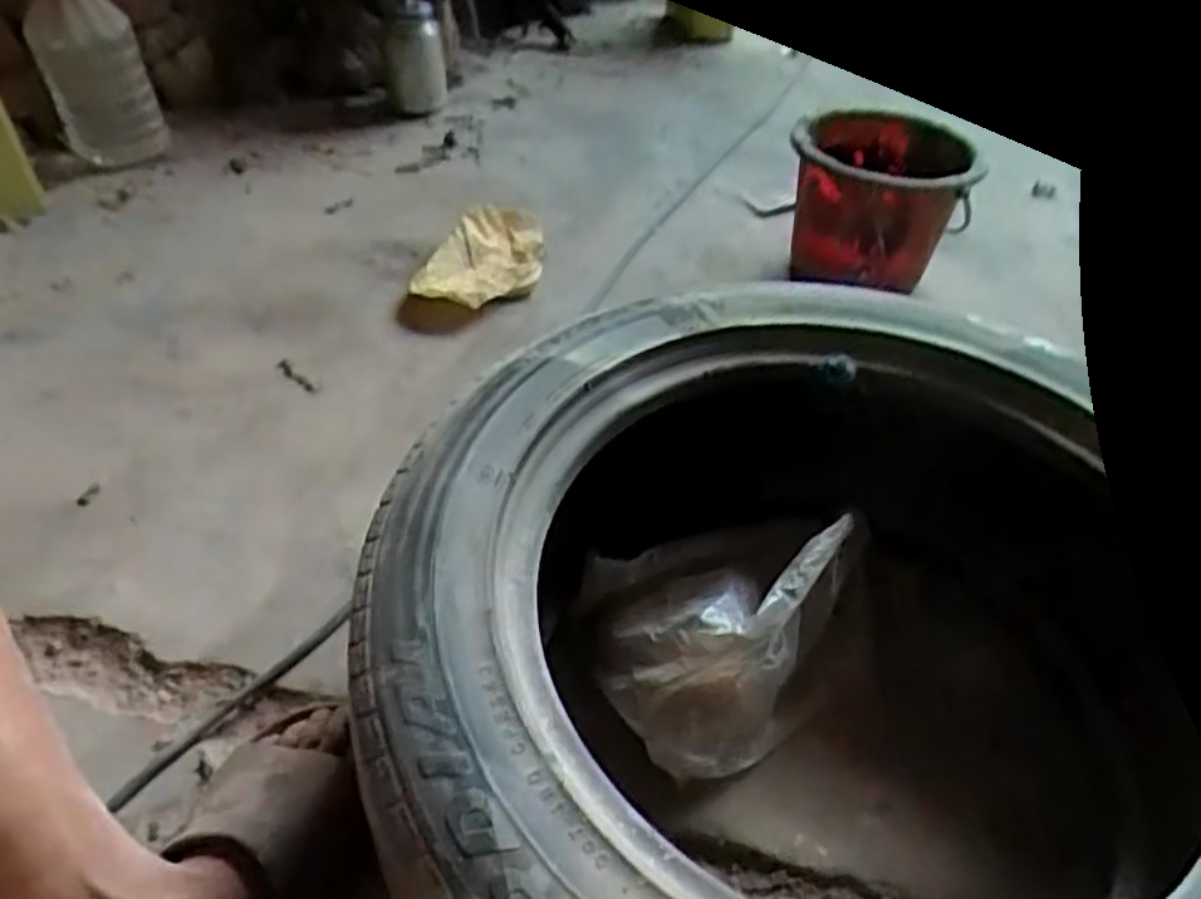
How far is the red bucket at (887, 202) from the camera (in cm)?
102.9
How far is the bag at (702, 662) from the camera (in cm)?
64.1
